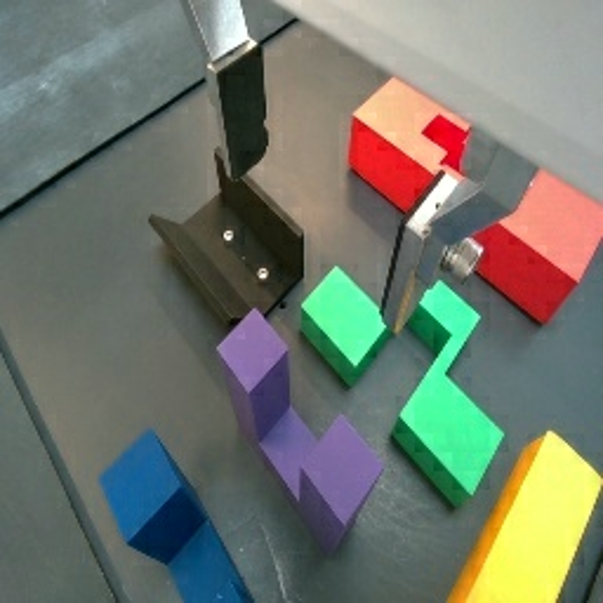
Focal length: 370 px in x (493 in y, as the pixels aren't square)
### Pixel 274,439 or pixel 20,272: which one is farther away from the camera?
pixel 20,272

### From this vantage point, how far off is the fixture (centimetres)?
36 cm

